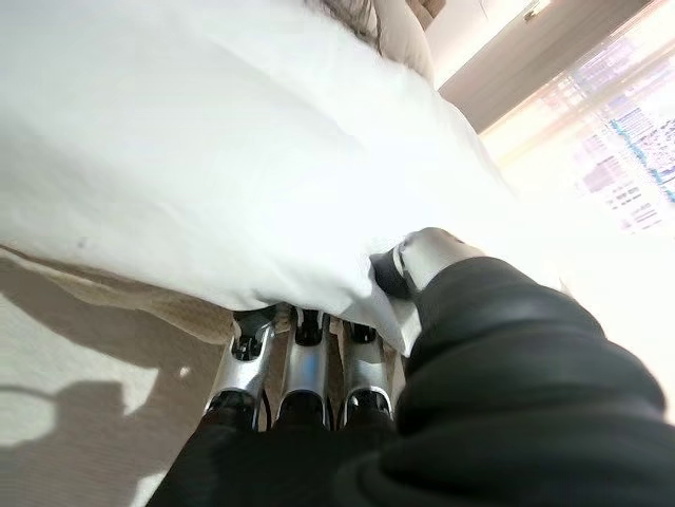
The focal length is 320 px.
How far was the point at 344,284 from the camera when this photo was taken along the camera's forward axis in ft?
0.31

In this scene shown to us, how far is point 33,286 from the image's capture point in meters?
0.17

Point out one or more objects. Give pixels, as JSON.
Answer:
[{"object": "duvet", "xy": [212, 169]}]

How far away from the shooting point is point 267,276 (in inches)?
3.67

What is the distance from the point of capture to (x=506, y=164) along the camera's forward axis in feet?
9.18

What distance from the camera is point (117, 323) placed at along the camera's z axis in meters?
0.18

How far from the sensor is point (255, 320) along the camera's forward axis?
10.0 centimetres

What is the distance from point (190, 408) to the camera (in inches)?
7.06

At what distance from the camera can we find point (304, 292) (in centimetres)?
9.5
